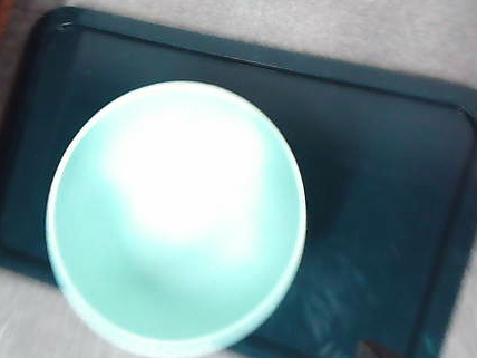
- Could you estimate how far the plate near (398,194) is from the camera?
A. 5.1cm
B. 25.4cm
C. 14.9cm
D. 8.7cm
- B
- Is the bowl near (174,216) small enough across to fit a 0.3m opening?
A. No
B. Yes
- B
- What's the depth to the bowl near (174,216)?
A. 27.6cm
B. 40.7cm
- A
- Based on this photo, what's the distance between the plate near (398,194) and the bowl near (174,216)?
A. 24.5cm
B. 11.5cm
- B
